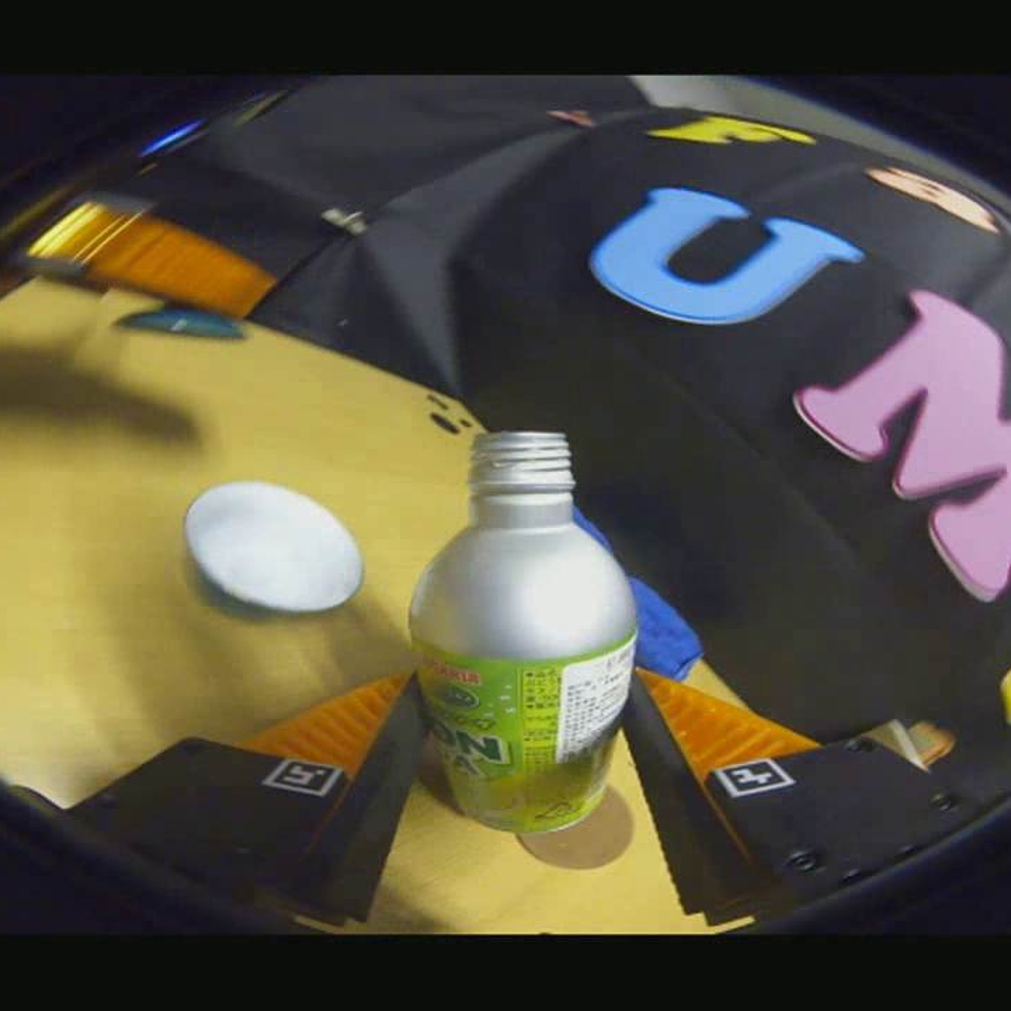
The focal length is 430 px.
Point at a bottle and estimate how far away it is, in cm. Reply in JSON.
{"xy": [520, 601], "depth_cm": 10.1}
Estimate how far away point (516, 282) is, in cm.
56.4
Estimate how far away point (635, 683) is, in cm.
13.5
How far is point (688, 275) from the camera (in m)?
0.425
